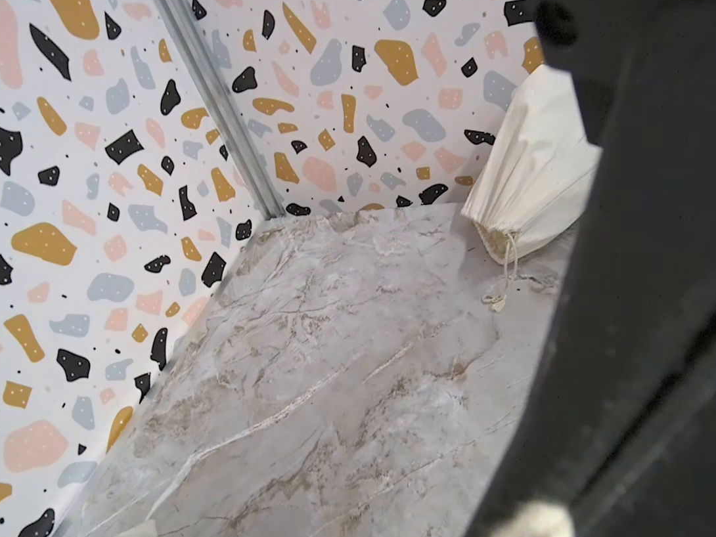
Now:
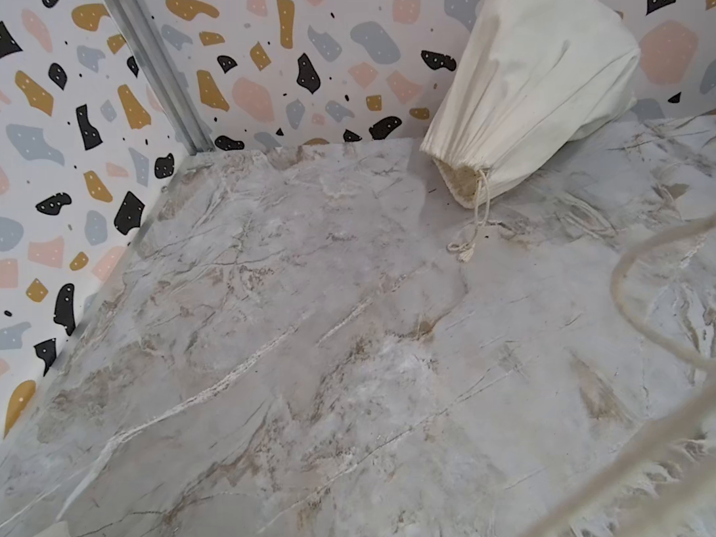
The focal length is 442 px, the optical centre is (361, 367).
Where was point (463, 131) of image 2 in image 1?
[496, 199]
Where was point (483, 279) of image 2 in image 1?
[511, 327]
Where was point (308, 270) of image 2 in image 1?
[359, 318]
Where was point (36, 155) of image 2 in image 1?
[147, 226]
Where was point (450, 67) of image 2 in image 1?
[489, 142]
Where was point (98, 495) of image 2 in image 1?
[180, 501]
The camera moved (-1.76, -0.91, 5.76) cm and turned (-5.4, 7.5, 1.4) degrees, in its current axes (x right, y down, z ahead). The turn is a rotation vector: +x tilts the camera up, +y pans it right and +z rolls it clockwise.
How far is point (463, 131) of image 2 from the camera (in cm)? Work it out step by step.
In image 1: (496, 199)
Lens distortion: small, but non-square pixels can throw off triangulation
Depth by eye ≈ 39.7 cm
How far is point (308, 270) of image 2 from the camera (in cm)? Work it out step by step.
In image 1: (359, 318)
Lens distortion: small
Corrected for the turn = (359, 318) rotated by (5.4, -7.5, -1.4) degrees = (299, 275)
Parallax in x = 299 - 308 = -9 px, too small to triangulate
Depth by eye ≈ 43.5 cm
